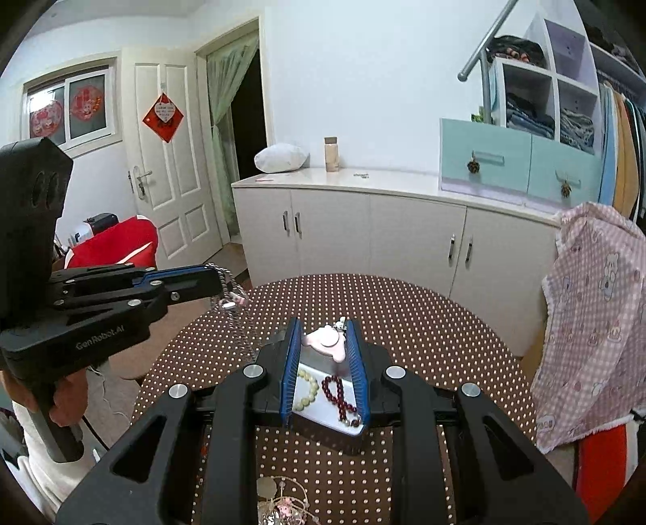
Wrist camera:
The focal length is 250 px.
(1) Can you tell how far the surface at (295, 165) is from the camera?
Solution: 139.1 centimeters
(2) From the camera's point of view, how much farther is the brown dotted table at pixel (424, 335) than the metal tray at pixel (318, 420)?
Solution: 16.2 centimeters
(3) How far into the scene is the surface at (229, 398), counting from the camera?
Solution: 6.1 centimeters
